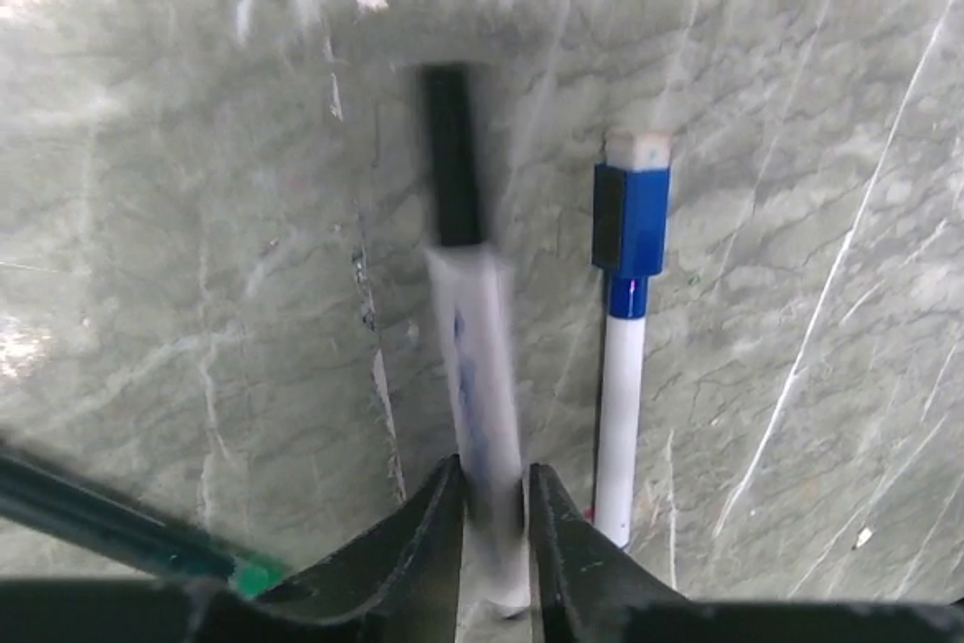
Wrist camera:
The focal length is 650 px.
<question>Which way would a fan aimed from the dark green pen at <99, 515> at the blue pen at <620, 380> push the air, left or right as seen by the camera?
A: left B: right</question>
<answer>B</answer>
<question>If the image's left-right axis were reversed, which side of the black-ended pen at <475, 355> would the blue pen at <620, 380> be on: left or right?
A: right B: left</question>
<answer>B</answer>
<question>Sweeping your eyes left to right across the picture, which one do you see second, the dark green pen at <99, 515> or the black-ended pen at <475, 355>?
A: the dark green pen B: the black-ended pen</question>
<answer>B</answer>
